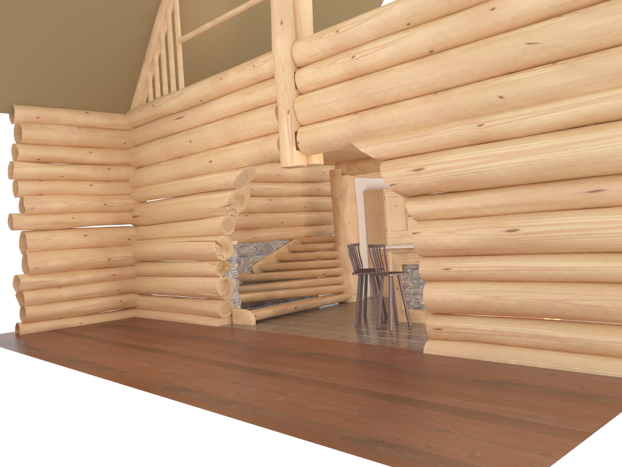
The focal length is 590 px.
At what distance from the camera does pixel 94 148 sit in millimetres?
12206

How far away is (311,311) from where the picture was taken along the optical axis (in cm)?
1158

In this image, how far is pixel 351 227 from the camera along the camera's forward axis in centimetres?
1280

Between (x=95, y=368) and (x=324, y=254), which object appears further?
(x=324, y=254)

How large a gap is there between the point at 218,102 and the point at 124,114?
3397mm

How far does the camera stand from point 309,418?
5.03 metres

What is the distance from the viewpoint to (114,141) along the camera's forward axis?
12.4 metres

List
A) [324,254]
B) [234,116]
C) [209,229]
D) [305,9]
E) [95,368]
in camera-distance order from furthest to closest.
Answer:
1. [324,254]
2. [209,229]
3. [234,116]
4. [305,9]
5. [95,368]

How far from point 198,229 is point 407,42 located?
5.47 m

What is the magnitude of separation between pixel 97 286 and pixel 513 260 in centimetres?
882

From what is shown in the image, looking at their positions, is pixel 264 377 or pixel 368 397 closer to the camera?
pixel 368 397

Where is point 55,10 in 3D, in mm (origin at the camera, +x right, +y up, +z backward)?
(-4609, 4018, -10570)

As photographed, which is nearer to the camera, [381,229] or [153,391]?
[153,391]

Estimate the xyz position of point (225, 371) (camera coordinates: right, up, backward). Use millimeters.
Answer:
(-1013, -1637, -6985)

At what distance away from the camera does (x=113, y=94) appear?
1229cm

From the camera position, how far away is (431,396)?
17.8 ft

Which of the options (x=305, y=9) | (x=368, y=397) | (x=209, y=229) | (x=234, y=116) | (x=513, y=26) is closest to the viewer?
(x=368, y=397)

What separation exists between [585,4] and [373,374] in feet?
14.5

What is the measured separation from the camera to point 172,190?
1151cm

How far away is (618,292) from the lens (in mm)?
5664

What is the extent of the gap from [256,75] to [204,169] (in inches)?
82.9

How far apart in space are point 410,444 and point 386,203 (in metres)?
9.05

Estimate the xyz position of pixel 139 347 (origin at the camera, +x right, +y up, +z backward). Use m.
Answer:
(-2.61, -1.74, -8.95)
